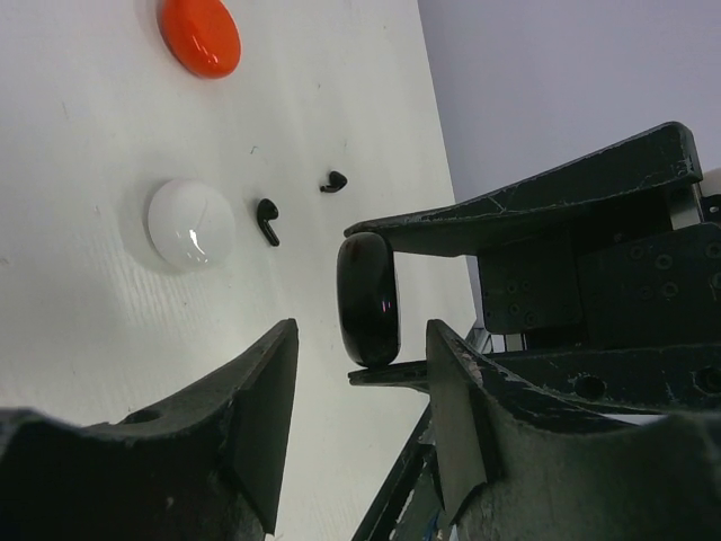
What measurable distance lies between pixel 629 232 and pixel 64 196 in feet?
0.748

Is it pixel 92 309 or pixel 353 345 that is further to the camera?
pixel 92 309

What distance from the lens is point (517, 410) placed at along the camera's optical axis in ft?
0.245

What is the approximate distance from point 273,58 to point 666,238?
28.9cm

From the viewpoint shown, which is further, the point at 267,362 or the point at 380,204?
the point at 380,204

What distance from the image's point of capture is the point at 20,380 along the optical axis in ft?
0.525

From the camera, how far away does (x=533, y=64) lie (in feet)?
2.313

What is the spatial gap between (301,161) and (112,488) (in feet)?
1.054

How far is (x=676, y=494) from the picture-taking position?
0.036 m

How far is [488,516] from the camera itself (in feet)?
0.252

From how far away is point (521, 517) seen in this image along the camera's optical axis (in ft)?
0.216

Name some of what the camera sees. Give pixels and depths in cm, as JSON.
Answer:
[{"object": "white tabletop", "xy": [90, 338], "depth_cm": 18.4}, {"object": "white round case", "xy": [192, 223], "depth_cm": 21.6}, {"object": "orange-red glossy disc", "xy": [199, 36], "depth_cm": 23.7}]

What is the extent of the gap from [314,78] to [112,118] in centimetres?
21.4

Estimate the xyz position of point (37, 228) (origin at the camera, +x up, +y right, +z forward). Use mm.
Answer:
(16, -130, 171)

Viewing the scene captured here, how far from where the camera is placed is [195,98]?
0.254 metres

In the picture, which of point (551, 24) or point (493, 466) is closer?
point (493, 466)

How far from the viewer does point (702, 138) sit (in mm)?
636

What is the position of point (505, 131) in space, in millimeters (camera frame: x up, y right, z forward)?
(237, 235, 749)
